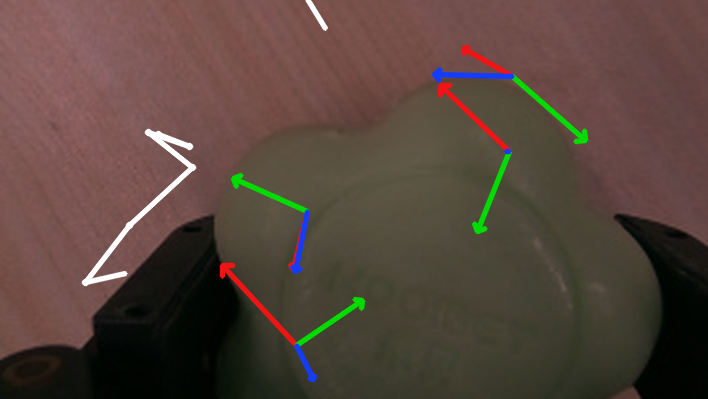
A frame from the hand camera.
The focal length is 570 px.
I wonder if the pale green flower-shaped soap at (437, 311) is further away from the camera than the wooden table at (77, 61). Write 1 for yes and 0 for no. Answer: 0
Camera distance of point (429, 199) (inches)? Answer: 2.6 inches.
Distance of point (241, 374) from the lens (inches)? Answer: It's roughly 3.0 inches from the lens.
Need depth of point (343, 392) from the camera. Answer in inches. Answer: It's about 2.7 inches away.
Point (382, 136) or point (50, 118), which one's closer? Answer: That's point (382, 136).
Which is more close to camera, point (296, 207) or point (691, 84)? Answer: The nearer one is point (296, 207).
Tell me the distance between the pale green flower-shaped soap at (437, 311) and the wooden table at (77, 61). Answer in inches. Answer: Around 3.4 inches.
